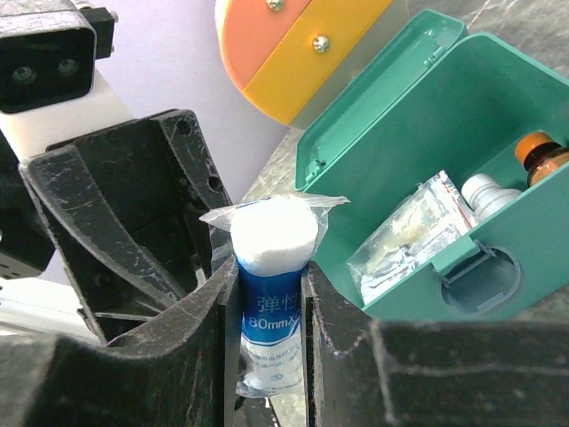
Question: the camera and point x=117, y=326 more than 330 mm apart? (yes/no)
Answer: no

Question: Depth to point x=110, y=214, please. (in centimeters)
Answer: 16.8 cm

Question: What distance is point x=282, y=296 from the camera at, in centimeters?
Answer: 13.2 cm

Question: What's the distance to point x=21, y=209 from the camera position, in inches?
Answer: 10.0 in

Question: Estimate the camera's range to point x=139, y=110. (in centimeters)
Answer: 68.9 cm

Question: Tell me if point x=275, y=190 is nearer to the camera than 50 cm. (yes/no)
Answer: no

